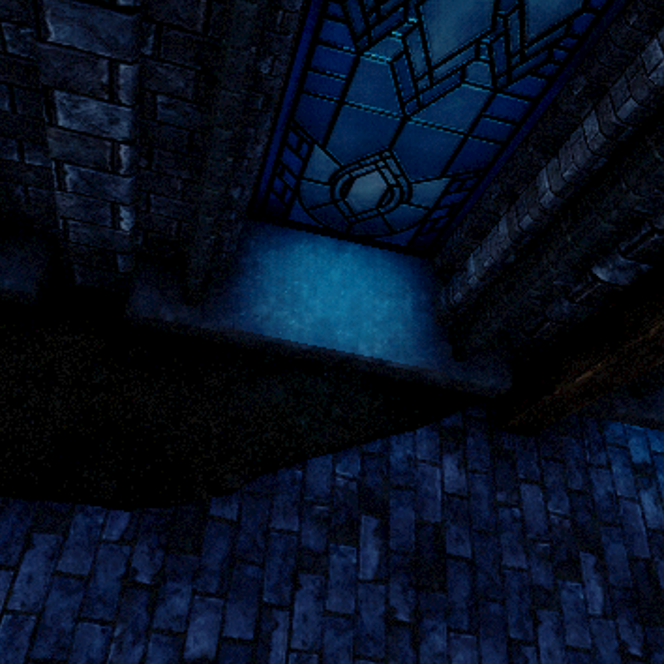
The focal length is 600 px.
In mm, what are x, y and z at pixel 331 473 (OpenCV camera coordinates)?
(-18, 863, 4082)

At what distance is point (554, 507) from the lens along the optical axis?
4.44 metres

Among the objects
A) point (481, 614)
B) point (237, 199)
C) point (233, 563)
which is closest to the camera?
point (237, 199)

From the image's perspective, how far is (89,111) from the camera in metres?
2.54

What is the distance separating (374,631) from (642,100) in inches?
123

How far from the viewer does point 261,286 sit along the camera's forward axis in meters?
3.78

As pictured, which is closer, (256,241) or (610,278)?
(610,278)

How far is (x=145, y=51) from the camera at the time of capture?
91.0 inches

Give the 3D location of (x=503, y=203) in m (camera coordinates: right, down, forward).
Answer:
(0.99, -0.77, 3.44)

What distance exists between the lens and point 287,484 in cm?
397

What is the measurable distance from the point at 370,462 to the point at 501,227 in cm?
180

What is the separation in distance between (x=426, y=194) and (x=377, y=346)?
1.00 metres

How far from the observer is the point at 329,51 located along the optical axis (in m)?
2.71

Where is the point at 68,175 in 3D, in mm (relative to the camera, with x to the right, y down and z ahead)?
(-1363, -818, 2939)

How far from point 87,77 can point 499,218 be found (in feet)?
7.86

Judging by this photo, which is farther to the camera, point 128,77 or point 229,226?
point 229,226

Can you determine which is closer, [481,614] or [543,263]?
[543,263]

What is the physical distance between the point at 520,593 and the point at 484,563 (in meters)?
0.26

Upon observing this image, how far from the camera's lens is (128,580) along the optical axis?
351 centimetres

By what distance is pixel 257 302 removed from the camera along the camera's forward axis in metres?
3.74

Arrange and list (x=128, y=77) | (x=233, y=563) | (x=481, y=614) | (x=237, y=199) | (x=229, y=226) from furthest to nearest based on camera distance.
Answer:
1. (x=481, y=614)
2. (x=233, y=563)
3. (x=229, y=226)
4. (x=237, y=199)
5. (x=128, y=77)

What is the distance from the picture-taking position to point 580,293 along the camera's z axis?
3.58 metres

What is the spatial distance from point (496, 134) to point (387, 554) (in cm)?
258
